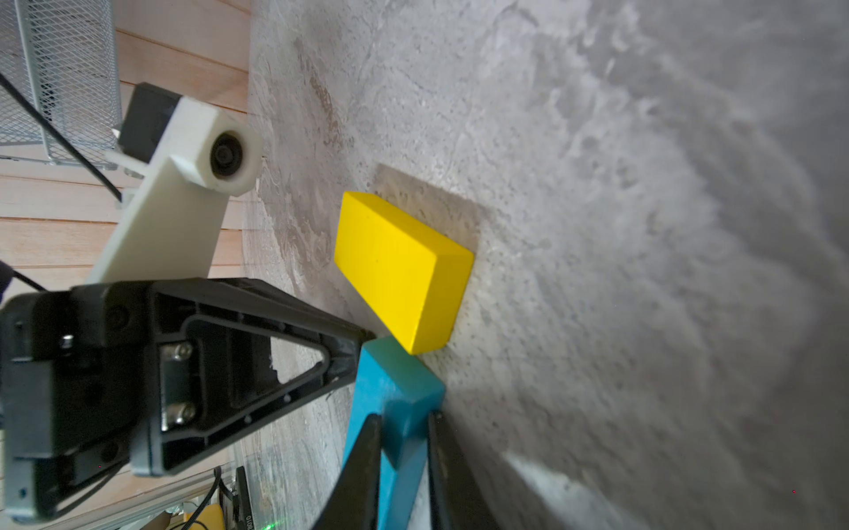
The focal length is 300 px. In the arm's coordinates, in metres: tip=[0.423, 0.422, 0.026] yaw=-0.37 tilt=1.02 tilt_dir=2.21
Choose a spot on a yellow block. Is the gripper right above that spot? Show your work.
Yellow block: at (408, 269)
Where the gripper would land: (409, 430)
Offset right in the picture ~ 0.008 m
Offset up in the picture ~ 0.048 m
Picture right, in the arm's axes = (cos(yaw), sin(yaw)) = (cos(-0.37), sin(-0.37)) = (0.932, -0.362)
Picture up, in the arm's axes = (-sin(yaw), cos(yaw)) = (0.362, 0.932)
Move = offset right * picture right + offset up * picture up = 0.008 * (0.932, -0.362) + 0.048 * (0.362, 0.932) = (0.025, 0.042) m
New position = tip + move = (0.423, 0.422) + (0.025, 0.042) = (0.448, 0.464) m
Length of the move = sqrt(0.025**2 + 0.042**2) = 0.049 m
Lined up (within 0.02 m)? 0.049 >= 0.02, so no
